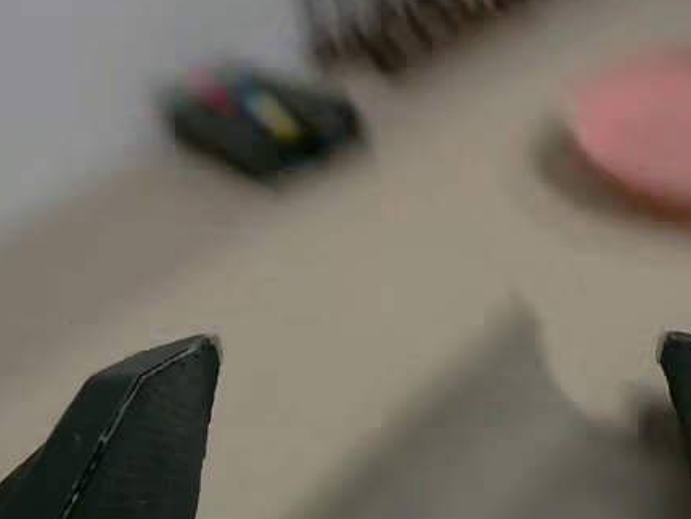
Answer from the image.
Q1. I'd like the distance from the camera to point [49, 500]. (in m) Leave out the unit.
A1. 0.061

Q2. Please estimate how far point [249, 105] lies from point [431, 40]. (in m) Leave out the unit.
A2. 0.200

Q3. Give me the depth of point [265, 93]. (in m) Leave out the unit.
A3. 0.511

Q4. Please compute the straight-line distance between point [211, 119] and point [49, 500]. (in m) Leave out the unit.
A4. 0.483

Q5. So how far away from us is point [431, 40] in this picture? (in m) Leave out the unit.
A5. 0.596

Q6. How far is point [265, 93] away from point [677, 399]? (in m) Leave out the unit.
A6. 0.457

Q7. Which has the larger depth value, point [211, 119] or point [677, 399]?
A7. point [211, 119]

Q8. What's the distance from my viewpoint to point [249, 105]? (in m) Leave out the unit.
A8. 0.496

